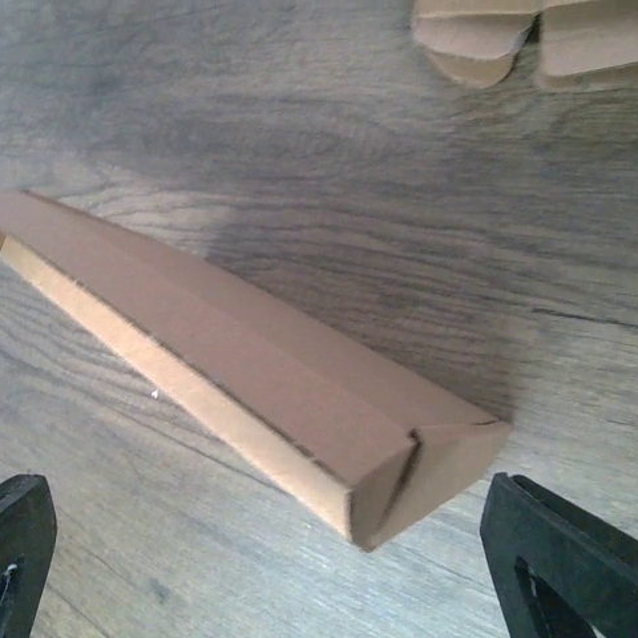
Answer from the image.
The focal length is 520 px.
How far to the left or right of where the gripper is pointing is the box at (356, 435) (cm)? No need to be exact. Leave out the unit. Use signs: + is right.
2

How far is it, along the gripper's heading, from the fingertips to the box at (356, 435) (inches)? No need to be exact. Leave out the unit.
1

